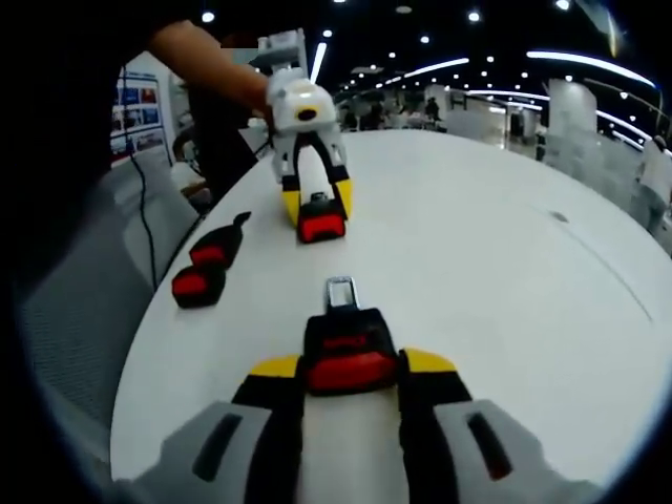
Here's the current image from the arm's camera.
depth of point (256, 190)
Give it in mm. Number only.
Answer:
458
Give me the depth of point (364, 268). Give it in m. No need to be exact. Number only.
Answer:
0.20
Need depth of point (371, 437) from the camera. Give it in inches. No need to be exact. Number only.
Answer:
3
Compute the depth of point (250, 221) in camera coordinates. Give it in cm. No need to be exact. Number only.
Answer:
32
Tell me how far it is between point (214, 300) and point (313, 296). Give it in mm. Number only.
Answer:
91
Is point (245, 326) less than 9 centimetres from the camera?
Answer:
No.
